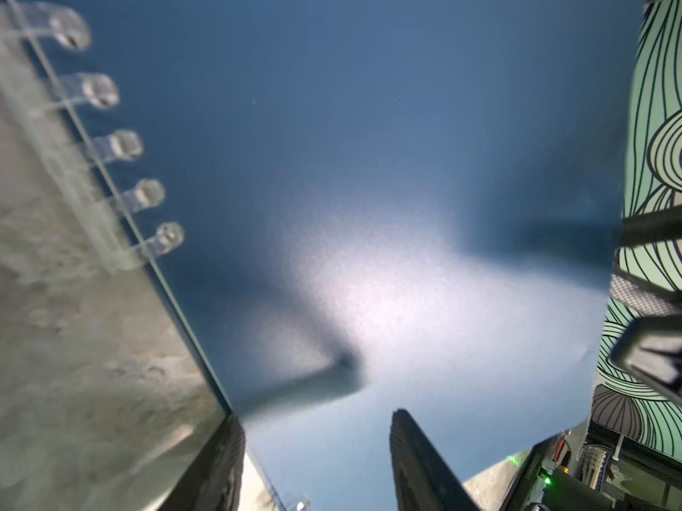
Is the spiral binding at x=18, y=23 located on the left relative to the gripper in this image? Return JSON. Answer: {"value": true}
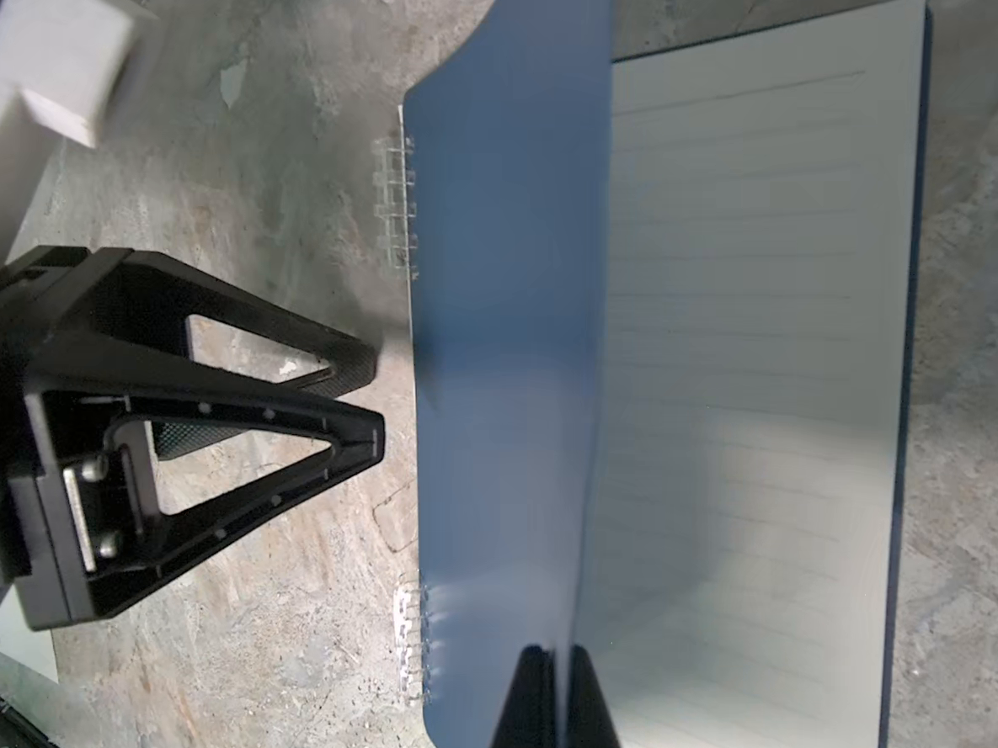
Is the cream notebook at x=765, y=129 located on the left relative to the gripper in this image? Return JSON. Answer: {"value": false}
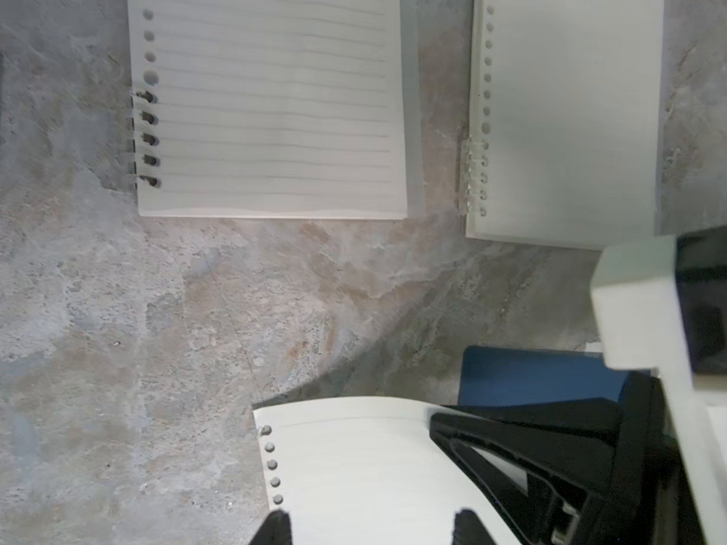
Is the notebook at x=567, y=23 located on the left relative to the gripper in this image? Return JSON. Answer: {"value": false}
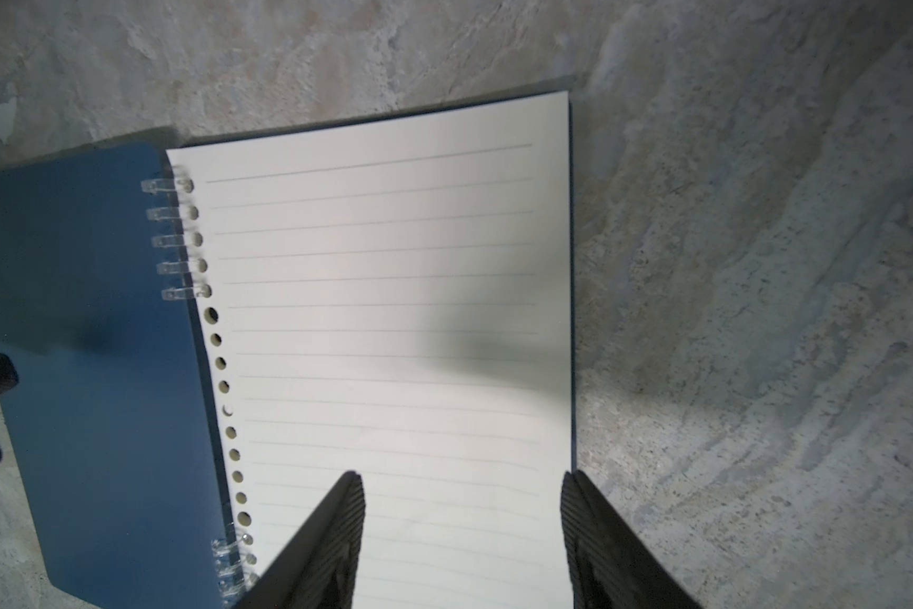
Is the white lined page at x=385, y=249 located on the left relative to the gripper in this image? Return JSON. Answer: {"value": true}
